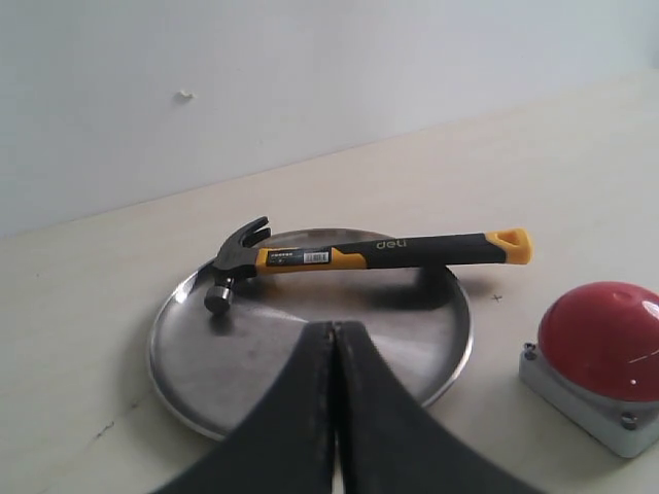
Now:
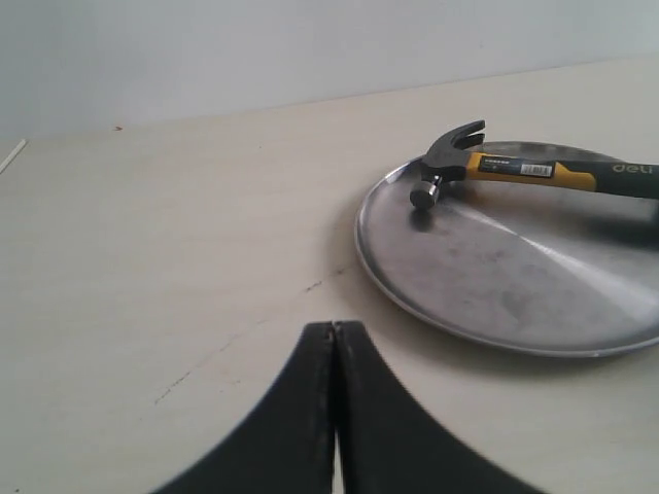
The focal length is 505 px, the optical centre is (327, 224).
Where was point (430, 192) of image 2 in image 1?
[224, 297]
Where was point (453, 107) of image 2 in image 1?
[243, 204]
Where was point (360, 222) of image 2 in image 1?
[152, 344]
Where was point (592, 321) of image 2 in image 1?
hidden
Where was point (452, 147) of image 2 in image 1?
[241, 246]
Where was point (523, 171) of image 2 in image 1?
[305, 260]
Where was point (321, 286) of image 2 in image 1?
[113, 428]
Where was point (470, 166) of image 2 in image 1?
[258, 263]
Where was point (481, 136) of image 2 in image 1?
[267, 230]
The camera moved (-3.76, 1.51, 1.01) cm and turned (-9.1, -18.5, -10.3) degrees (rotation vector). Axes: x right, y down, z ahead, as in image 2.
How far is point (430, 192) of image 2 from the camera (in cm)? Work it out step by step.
Match in image 1: (224, 297)
Lens distortion: small
Without the rotation = (224, 297) rotated by (9.1, 18.5, 10.3) degrees = (384, 211)
Parallax in x = 384 - 430 = -46 px
Pixels from centre = 384 - 327 = 57 px
Depth = (focal length * move right - pixels from centre * move ahead) / parallax = (505 * (-3.76) - 57 * 1.01) / (-46) = (-1898.8 - 57.57) / (-46) = -1956.37 / (-46) = 42.5 cm
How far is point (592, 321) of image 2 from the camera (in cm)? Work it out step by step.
Match in image 1: hidden, so can't triangulate
Depth by eye: about 32.1 cm
